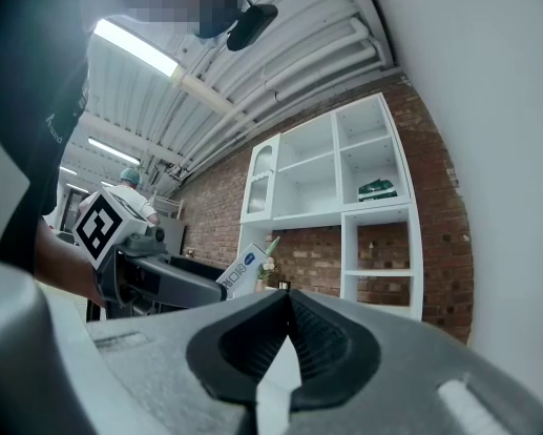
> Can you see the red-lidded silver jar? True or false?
false
> What depth does the camera see the spot at <151, 256> at? Answer in a sentence.
The camera is 16.3 cm from the spot at <151, 256>.
> What's the length of the vector from the spot at <343, 194> to the spot at <282, 171>? Tell me briefly.
Somewhere around 48.4 cm.
